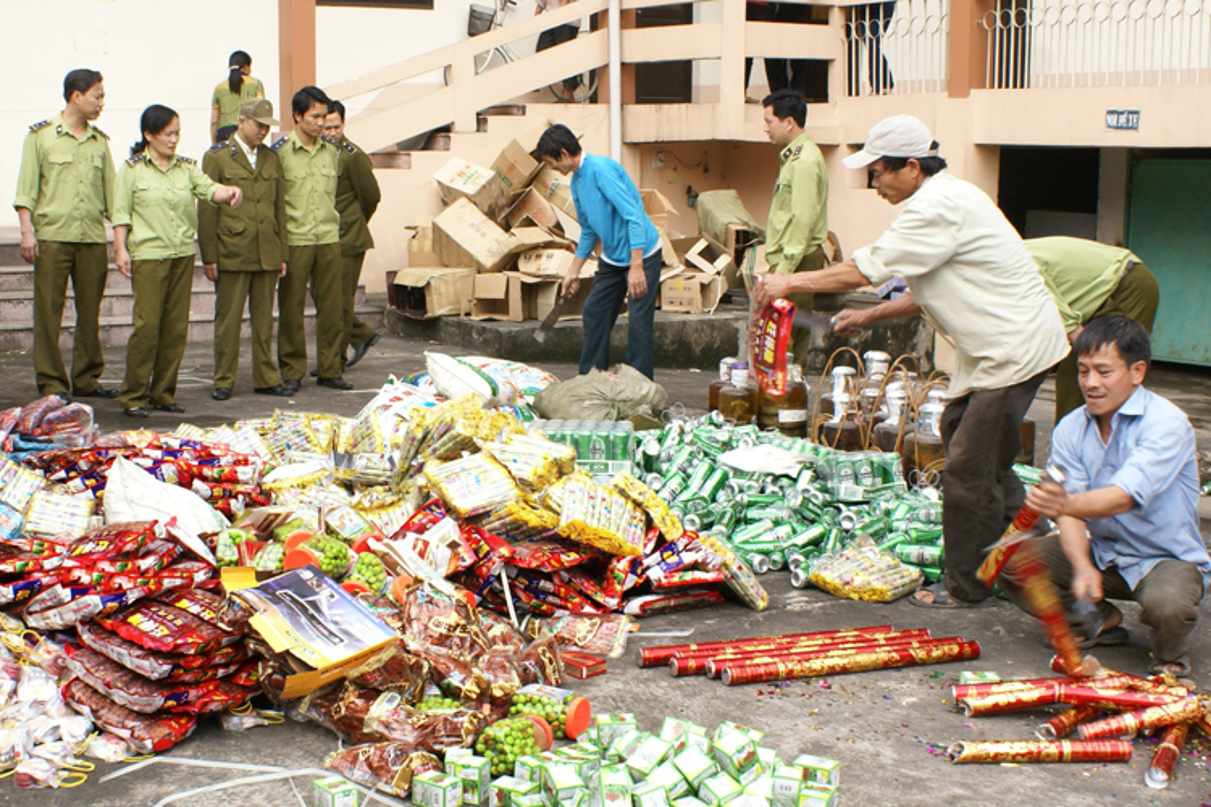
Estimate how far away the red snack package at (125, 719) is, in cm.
361.9
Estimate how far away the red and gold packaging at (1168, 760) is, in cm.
343.8
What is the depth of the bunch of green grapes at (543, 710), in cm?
369.1
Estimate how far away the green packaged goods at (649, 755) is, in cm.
334.0
